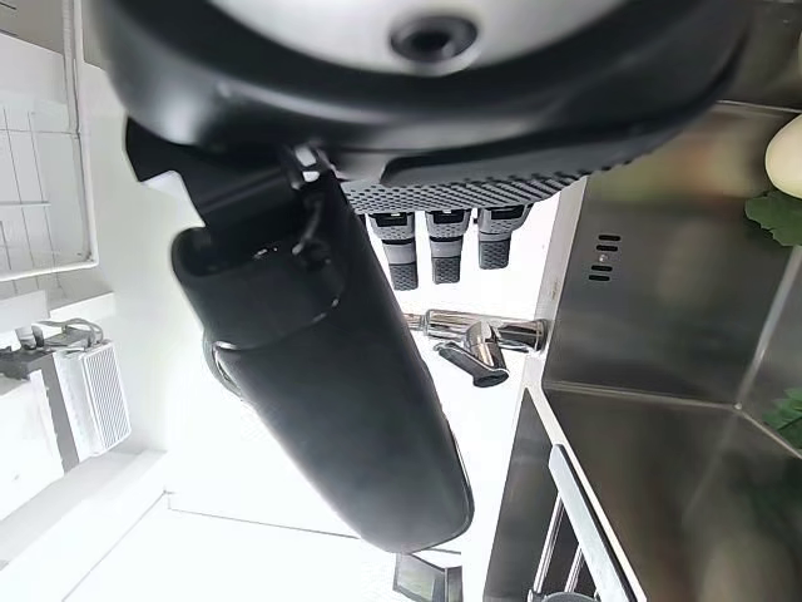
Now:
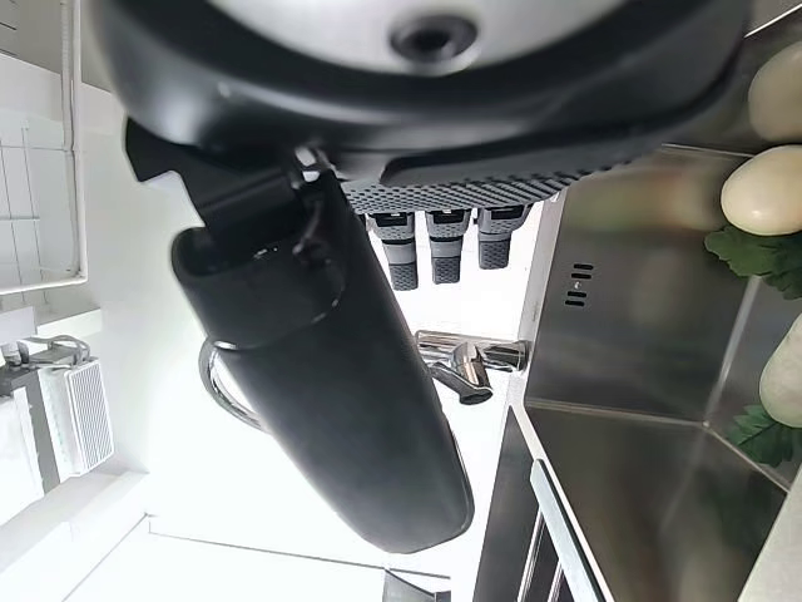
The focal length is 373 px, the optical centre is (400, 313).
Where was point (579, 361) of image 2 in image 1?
[602, 341]
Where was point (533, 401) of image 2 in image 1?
[551, 384]
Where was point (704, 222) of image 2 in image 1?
[745, 187]
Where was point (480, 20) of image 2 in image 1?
on the gripper
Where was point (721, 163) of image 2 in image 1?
[765, 122]
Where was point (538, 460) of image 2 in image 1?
[557, 445]
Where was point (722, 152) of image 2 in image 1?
[769, 107]
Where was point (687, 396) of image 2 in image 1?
[717, 378]
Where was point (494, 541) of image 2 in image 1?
[507, 524]
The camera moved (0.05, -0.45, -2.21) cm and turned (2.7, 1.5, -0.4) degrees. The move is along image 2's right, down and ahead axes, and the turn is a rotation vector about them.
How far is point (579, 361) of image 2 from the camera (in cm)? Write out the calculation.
Match in image 1: (602, 341)
Lens distortion: small
Without the rotation = (602, 341) rotated by (-2.7, -1.5, 0.4) degrees = (590, 360)
Shift in x = 590 - 579 = 11 px
Pixels from centre = 590 - 400 = 190 px
Depth = (focal length * move right - pixels from centre * move ahead) / shift = (373 * 0.05 - 190 * (-2.21)) / 11 = (18.65 - (-419.9)) / 11 = 438.55 / 11 = 39.9 cm
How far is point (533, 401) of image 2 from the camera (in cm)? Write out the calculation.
Match in image 1: (551, 384)
Lens distortion: small
Without the rotation = (551, 384) rotated by (-2.7, -1.5, 0.4) degrees = (541, 403)
Shift in x = 541 - 533 = 8 px, too small to triangulate
Depth by eye ~ 42.9 cm
